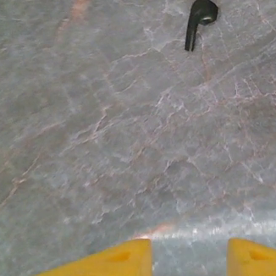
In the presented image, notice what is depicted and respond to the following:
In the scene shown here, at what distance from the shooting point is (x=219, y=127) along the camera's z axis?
21.2 centimetres

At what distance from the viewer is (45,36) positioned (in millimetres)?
246

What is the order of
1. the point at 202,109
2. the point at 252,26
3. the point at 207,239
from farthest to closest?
the point at 207,239 → the point at 202,109 → the point at 252,26

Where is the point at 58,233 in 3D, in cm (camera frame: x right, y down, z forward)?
(-6.4, 7.8, 28.7)

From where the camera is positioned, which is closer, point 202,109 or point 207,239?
point 202,109

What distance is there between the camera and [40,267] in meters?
0.305

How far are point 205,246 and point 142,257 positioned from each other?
173 millimetres

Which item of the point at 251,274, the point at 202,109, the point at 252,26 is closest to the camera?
the point at 251,274

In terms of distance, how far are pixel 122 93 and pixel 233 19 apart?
0.089m

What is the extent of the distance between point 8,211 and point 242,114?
21.5 centimetres

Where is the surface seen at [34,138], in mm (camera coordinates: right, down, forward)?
(-80, 0, 273)

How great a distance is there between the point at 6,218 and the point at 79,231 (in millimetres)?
71

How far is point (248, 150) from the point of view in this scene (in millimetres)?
208

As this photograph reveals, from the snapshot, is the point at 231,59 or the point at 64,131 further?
the point at 64,131

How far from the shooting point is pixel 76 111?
0.251m

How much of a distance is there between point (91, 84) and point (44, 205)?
0.112 meters

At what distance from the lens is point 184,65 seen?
21.2 centimetres

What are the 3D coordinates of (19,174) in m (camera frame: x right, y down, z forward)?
(-0.095, 0.029, 0.287)

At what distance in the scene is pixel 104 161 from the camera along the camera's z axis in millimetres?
253

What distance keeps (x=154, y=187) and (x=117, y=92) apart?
73 mm

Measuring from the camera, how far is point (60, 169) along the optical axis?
10.65 inches

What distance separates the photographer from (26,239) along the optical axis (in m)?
0.303

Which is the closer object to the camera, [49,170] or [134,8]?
[134,8]
